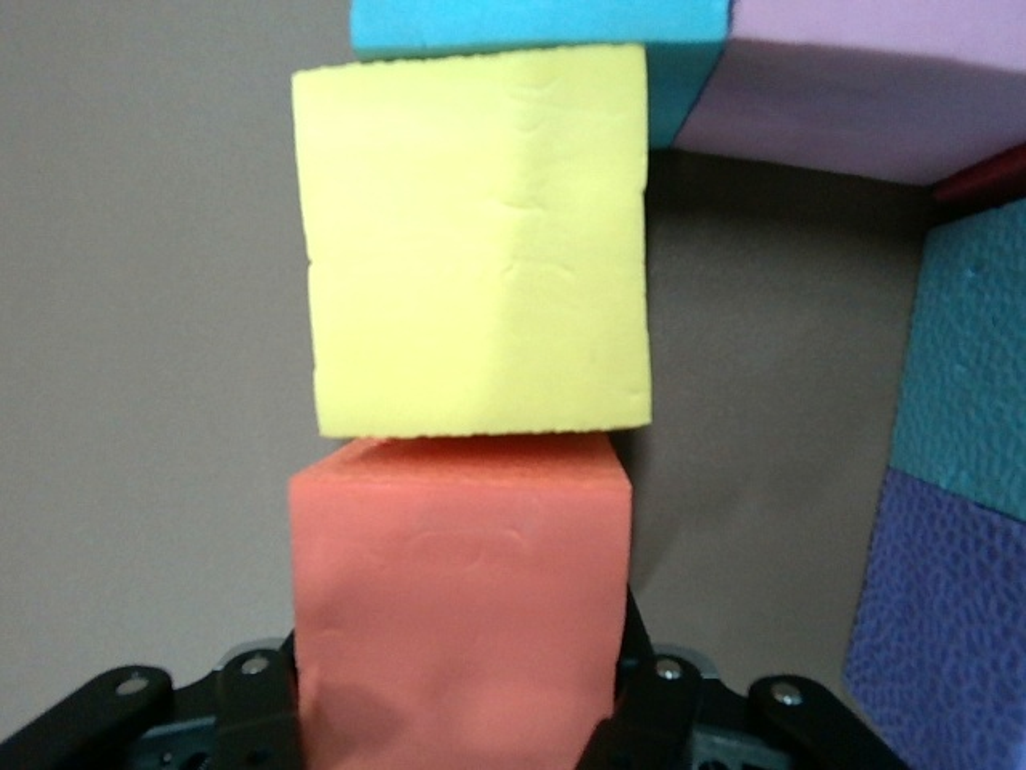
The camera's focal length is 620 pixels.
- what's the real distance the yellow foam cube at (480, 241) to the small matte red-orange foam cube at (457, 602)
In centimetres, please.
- approximately 6.1 centimetres
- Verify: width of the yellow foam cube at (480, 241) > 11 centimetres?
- nope
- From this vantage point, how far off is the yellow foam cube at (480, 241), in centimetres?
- approximately 10.3 centimetres
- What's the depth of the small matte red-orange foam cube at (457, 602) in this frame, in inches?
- approximately 4.2 inches
